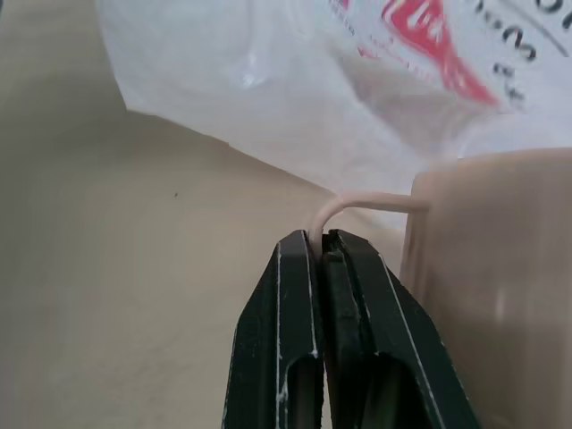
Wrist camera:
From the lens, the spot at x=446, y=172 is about 0.09 m away.
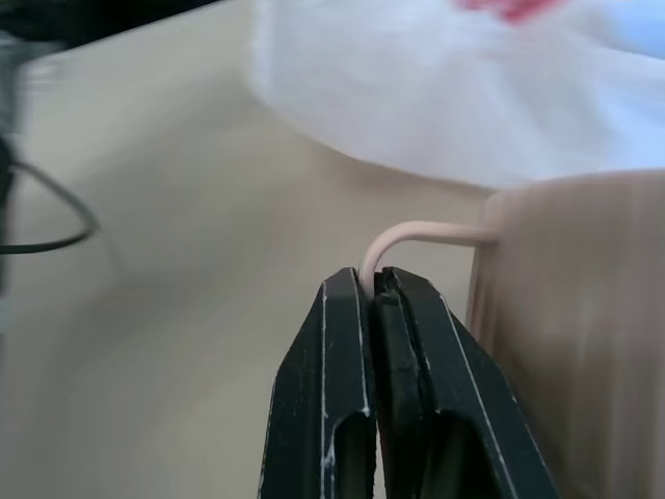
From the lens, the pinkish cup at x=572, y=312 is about 0.08 m away.
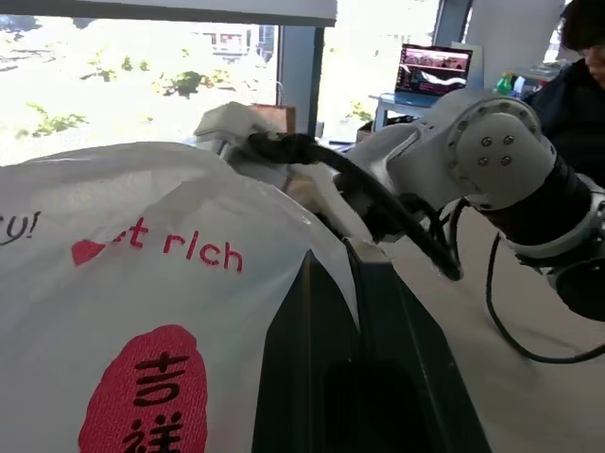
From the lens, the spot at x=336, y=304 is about 0.07 m away.
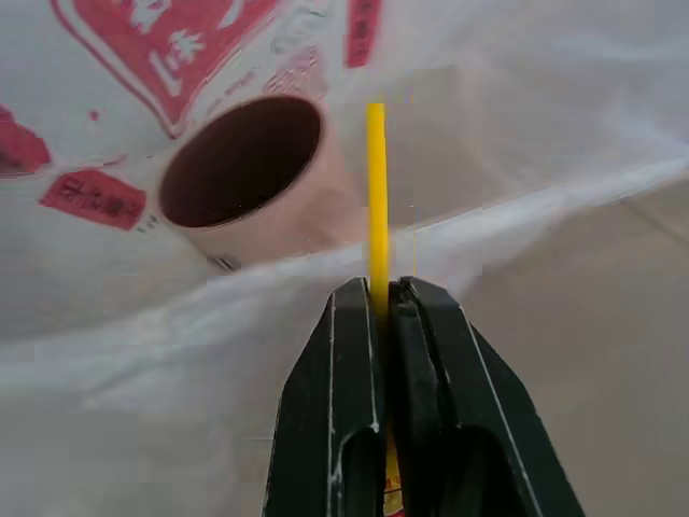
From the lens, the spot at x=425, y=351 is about 0.07 m away.
